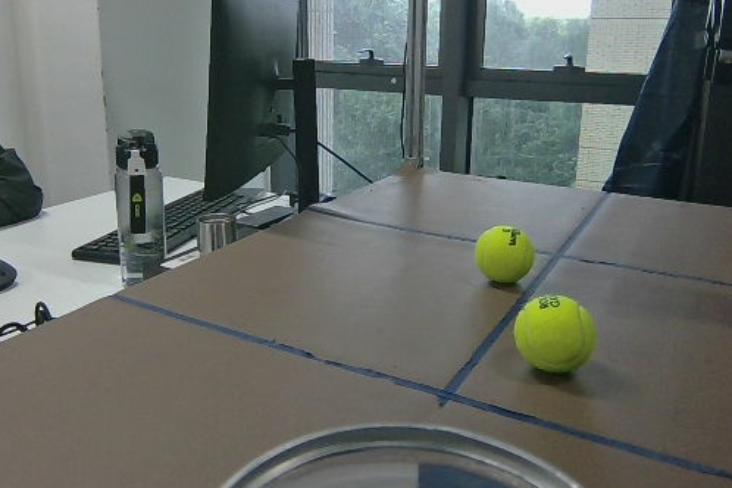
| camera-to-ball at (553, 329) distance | 58 centimetres |
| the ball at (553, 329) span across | 7 centimetres |
